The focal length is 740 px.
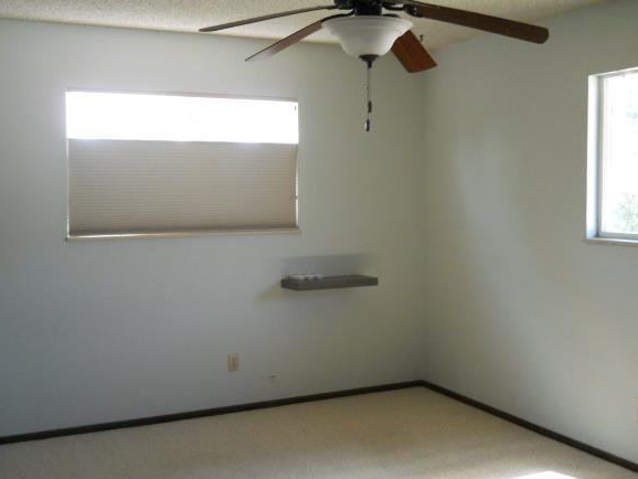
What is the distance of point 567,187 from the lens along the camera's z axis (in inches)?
161

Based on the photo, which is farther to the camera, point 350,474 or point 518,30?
point 350,474

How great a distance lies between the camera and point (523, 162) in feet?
14.5

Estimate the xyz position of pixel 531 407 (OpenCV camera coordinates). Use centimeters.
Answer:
(128, 101, 443)

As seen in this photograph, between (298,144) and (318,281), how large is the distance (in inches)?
37.4

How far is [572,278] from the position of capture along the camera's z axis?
410cm

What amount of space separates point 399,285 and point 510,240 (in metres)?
1.03

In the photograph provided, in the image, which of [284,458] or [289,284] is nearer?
[284,458]

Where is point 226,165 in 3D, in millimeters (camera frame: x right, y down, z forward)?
(-593, -479, 4731)

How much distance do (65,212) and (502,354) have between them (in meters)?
2.81

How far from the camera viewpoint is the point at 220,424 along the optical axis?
4.56 m

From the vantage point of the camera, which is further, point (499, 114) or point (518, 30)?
point (499, 114)

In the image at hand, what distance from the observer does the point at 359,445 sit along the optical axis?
4.18 metres

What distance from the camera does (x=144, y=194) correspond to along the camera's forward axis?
4.52 meters

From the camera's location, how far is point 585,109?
3955 mm

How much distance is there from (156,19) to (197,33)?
1.60 feet

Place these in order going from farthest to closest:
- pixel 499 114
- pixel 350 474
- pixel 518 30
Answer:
pixel 499 114
pixel 350 474
pixel 518 30

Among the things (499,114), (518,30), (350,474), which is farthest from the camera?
(499,114)

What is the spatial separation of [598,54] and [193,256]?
2607 mm

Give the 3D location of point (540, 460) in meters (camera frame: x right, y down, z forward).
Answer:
(1.18, 1.18, 3.93)

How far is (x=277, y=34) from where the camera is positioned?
14.9 feet

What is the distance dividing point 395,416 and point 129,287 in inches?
73.3

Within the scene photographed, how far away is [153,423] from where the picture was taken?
4.56 metres
